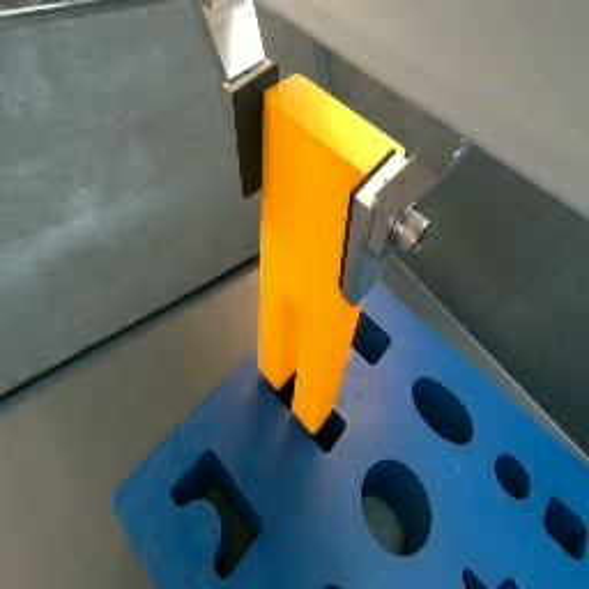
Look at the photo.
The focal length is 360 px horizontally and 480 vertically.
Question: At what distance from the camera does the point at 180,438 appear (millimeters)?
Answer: 226mm

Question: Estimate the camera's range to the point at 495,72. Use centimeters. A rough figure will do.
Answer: 6cm

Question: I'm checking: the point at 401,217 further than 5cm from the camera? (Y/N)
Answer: Y

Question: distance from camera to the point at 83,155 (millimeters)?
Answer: 306mm

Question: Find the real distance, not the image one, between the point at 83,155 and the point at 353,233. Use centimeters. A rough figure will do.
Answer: 28cm

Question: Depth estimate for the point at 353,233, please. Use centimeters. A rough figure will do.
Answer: 12cm

